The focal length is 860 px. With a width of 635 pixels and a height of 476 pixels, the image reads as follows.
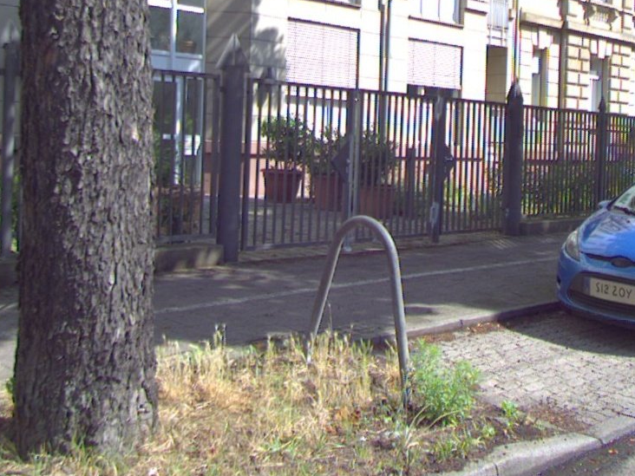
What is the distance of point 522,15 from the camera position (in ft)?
74.9

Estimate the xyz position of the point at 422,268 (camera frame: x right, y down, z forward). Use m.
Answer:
(1.16, 0.31, 9.47)

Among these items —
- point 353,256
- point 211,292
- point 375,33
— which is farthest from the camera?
point 375,33

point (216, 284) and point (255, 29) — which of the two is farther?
point (255, 29)

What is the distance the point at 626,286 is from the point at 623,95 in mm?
21434

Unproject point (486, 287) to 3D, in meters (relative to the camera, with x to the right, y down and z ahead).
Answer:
(1.66, 0.46, 8.51)

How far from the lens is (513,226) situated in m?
13.0

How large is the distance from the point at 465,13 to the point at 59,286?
52.2 feet

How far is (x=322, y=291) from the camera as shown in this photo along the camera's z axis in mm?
7862

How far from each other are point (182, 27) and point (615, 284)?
13.3m

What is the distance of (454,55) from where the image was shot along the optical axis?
21.1 meters

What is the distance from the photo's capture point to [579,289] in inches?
289

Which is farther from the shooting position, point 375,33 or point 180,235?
point 375,33

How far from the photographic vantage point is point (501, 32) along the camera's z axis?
22273mm

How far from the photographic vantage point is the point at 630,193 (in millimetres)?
8177

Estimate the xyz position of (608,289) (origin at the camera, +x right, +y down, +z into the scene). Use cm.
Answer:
(238, 40, 706)

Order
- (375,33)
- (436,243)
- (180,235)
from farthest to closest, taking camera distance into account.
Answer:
(375,33), (436,243), (180,235)

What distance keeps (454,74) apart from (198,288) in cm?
1477

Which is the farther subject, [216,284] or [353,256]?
[353,256]

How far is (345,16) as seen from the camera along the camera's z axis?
59.8 feet

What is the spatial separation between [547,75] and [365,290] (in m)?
17.8

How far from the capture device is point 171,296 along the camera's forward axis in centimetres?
745

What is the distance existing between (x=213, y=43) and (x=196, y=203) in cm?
627
